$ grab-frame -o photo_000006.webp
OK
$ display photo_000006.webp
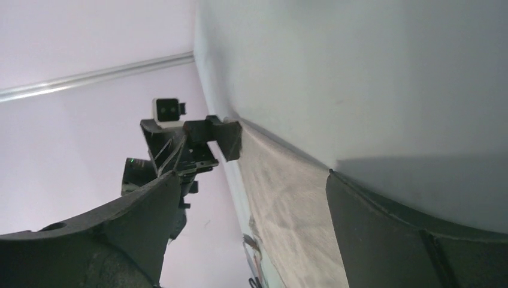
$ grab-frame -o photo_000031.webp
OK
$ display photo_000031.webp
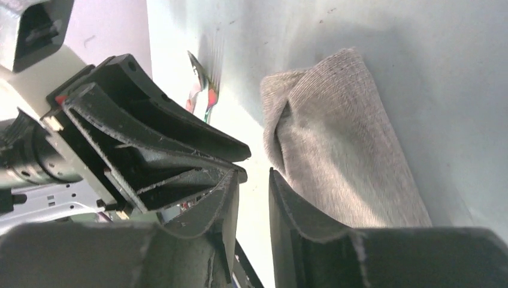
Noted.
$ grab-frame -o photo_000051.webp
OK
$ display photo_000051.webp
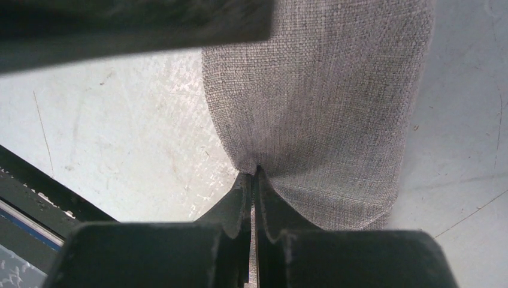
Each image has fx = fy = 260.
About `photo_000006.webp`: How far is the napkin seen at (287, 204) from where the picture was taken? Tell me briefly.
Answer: Estimated at 252 millimetres.
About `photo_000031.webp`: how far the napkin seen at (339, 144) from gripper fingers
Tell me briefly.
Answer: Something like 51 millimetres.
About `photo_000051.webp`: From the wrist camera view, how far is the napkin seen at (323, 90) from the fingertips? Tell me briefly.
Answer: Estimated at 61 millimetres.
